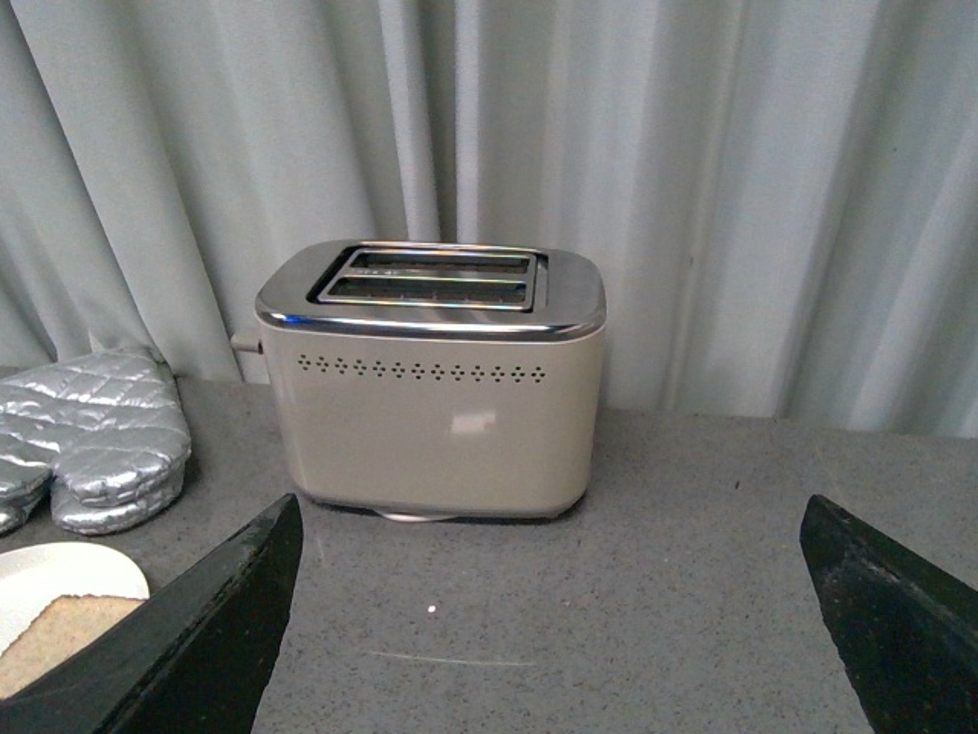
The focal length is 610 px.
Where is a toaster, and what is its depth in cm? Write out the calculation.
Position in the image: (436, 367)
Edges: (270, 373), (598, 386)
Apparent size = √((598 − 270)² + (386 − 373)²) = 328 px
Actual size ≈ 23.5 cm
Depth = focal length × actual size / apparent size = 610 × 23.5 / 328 = 43.7 cm
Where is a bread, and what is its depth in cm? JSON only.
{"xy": [69, 623], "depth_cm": 40.0}
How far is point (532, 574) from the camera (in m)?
0.444
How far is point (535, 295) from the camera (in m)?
0.436
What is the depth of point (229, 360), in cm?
67.8
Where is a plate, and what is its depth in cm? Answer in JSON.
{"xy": [46, 572], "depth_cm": 44.9}
